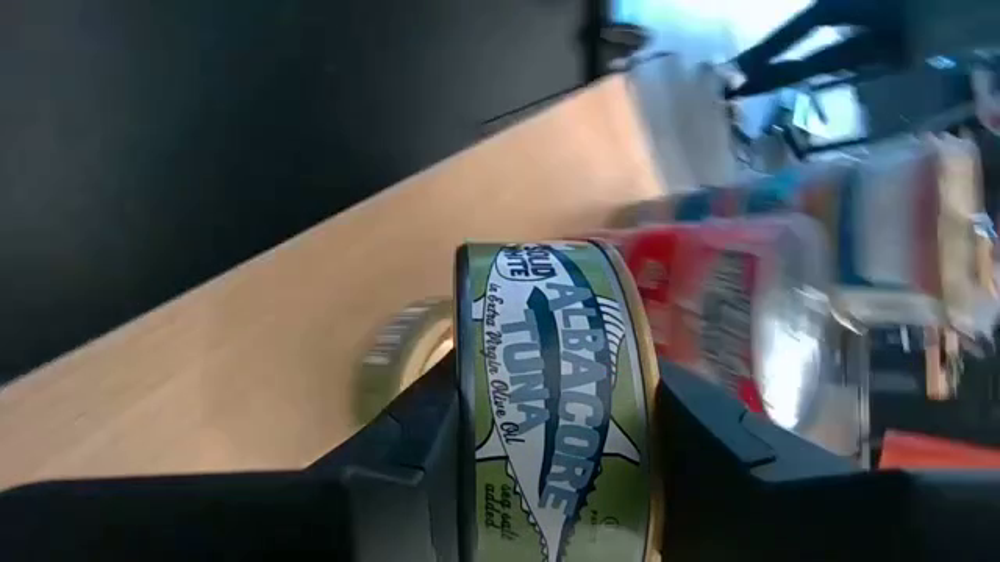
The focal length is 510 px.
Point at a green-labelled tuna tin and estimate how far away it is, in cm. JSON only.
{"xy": [550, 389], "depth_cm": 8.1}
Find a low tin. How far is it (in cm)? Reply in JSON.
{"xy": [403, 352], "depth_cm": 18.3}
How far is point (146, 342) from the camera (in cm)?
15.6
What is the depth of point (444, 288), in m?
0.238
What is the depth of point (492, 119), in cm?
45.5
